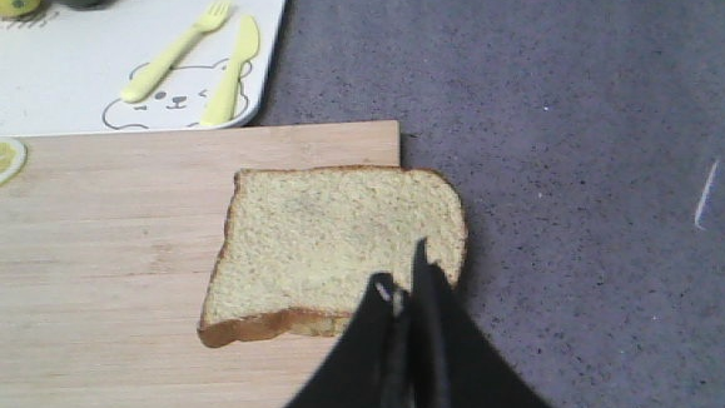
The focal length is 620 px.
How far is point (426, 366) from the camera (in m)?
0.09
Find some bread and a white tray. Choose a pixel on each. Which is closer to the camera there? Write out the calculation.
Bread: at (309, 232), depth ~ 35.9 cm
White tray: at (68, 59), depth ~ 55.9 cm
Compare the depths: 35.9 < 55.9
Closer: bread
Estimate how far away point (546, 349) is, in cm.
33.1
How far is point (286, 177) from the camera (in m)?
0.39
